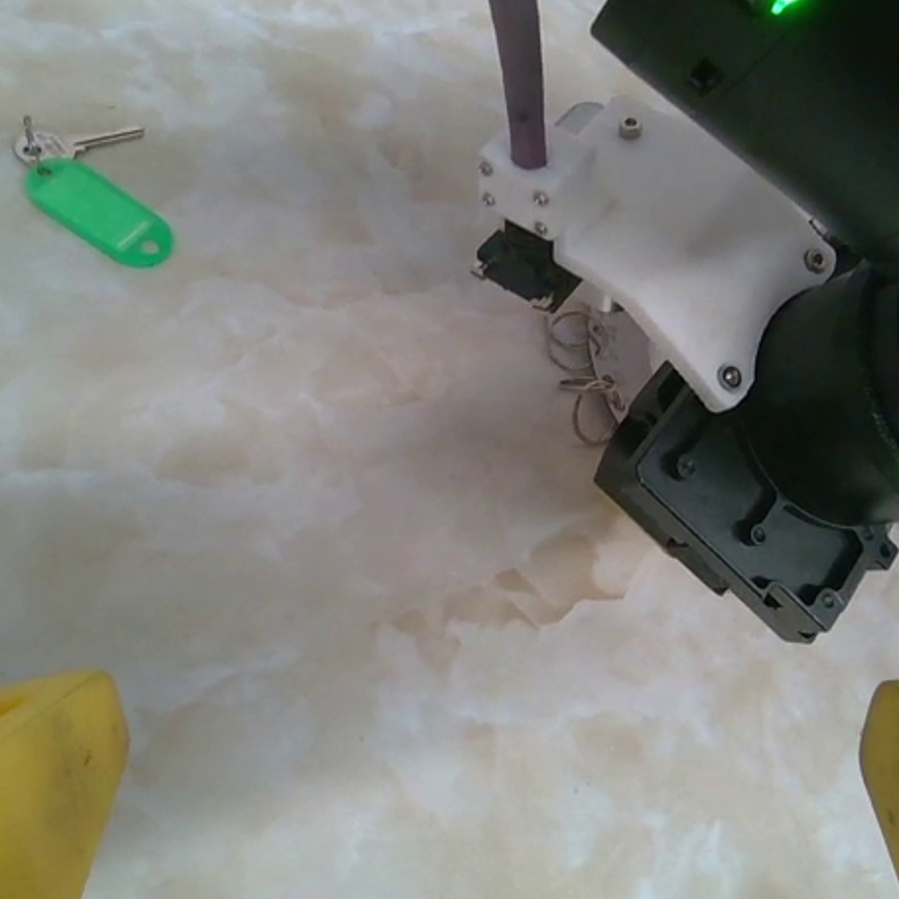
(1) If this photo were printed and then turned round through a full circle, which side would the bright green tag at column 99, row 213 be on, left or right?
Solution: left
(2) To bring the small silver key at column 68, row 144 within the gripper's grasp, should the gripper travel toward the camera image's right side?
Solution: no
(3) Suppose two grippers wait at opposite side edges of the image. Which one, right or left, has the shorter reach to the bright green tag at column 99, row 213?
Solution: left
